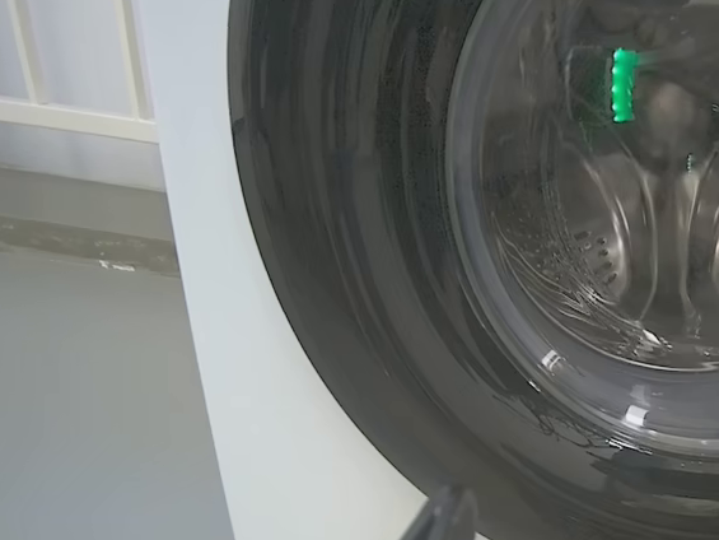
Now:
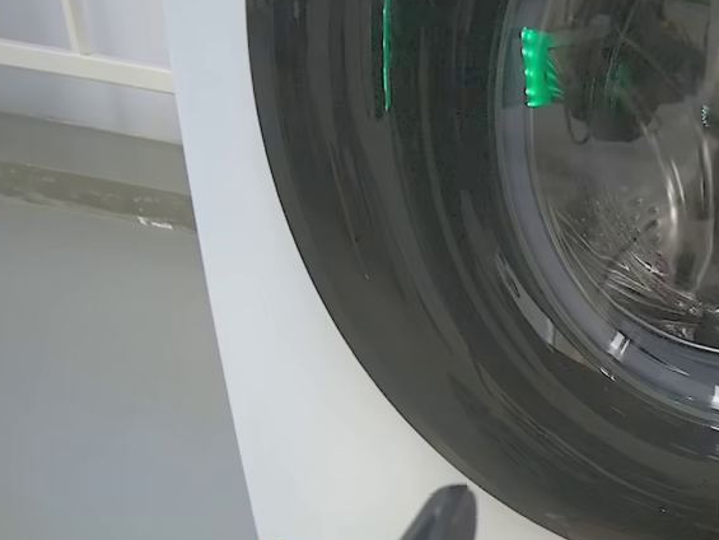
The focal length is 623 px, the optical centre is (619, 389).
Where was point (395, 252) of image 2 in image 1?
[364, 292]
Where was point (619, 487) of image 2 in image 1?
[573, 491]
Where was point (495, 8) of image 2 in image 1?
[445, 82]
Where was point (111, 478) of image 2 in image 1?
[85, 516]
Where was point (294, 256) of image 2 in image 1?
[272, 298]
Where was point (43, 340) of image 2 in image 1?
[11, 385]
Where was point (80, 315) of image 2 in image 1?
[47, 359]
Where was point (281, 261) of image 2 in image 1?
[260, 302]
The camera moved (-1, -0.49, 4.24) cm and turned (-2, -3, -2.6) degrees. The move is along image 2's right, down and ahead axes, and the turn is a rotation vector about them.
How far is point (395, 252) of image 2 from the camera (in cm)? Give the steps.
Match in image 1: (364, 292)
Lens distortion: small
Corrected for the turn = (364, 292) rotated by (2, 3, 2.6) degrees = (405, 261)
Shift in x = 405 - 395 = 10 px
Pixels from centre = 405 - 619 = -214 px
Depth = (focal length · move right - pixels from centre · move ahead) / shift = (623 · (-1) - (-214) · 4.24) / 10 = (-623 - (-907.36)) / 10 = 284.36 / 10 = 28.4 cm
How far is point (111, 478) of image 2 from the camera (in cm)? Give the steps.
Match in image 1: (85, 516)
Lens distortion: too large to triangulate
Depth by eye ≈ 58.7 cm
